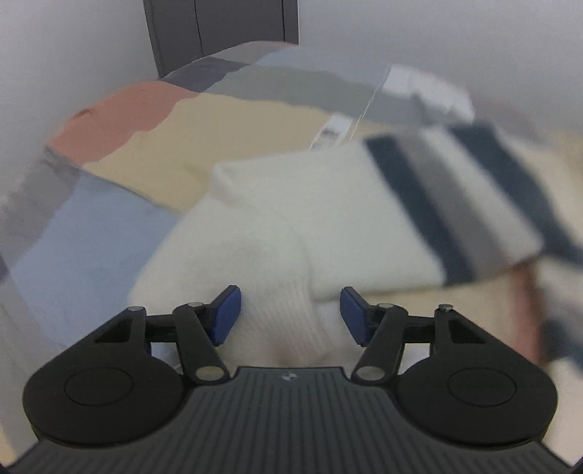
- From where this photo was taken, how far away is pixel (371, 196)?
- That's 23.5 cm.
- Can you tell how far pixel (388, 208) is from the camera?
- Its depth is about 22.7 cm.
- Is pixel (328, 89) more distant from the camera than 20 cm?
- Yep
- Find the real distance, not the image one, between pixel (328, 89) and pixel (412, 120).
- That's roughly 16.2 cm.
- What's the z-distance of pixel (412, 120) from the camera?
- 36.1 cm from the camera.
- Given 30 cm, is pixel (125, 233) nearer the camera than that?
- Yep
